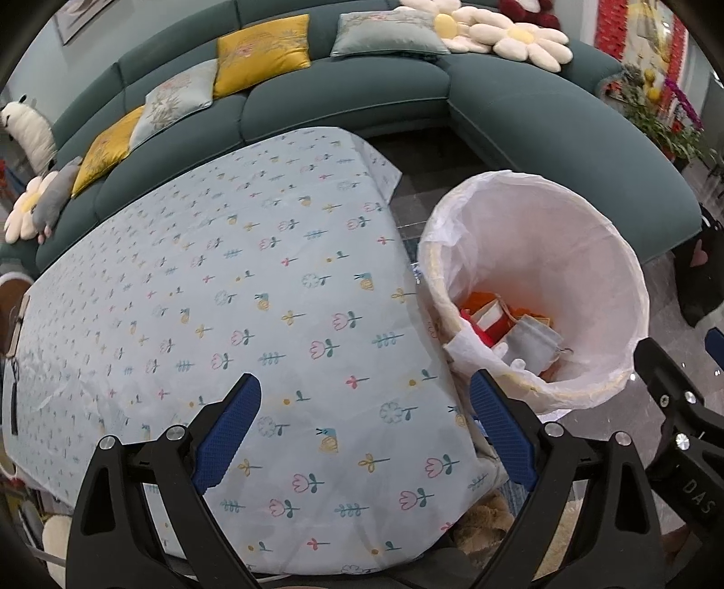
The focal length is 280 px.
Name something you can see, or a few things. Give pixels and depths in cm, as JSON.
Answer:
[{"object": "table", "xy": [226, 280], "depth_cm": 26.7}]

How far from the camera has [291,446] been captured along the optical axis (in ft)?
0.595

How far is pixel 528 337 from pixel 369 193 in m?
0.260

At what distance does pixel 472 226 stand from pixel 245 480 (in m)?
0.334

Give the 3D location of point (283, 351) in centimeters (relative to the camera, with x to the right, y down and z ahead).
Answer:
(-6.6, 4.7, 22.1)

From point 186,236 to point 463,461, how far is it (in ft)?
1.304

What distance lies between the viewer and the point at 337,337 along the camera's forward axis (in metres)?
0.222

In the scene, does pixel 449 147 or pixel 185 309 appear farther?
pixel 449 147

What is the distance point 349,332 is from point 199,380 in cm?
14.7

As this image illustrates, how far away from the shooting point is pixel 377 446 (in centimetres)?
17.6

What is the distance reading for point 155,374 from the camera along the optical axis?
22.0 cm

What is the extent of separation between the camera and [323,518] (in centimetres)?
15.0

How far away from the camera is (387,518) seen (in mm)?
147

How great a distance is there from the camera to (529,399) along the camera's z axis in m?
0.155

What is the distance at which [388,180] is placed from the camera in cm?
50.9

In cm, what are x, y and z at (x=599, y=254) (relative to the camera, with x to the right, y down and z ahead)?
(28.0, -4.7, 23.9)

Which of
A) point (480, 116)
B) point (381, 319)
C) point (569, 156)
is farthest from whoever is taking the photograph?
point (480, 116)

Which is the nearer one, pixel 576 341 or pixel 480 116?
pixel 576 341
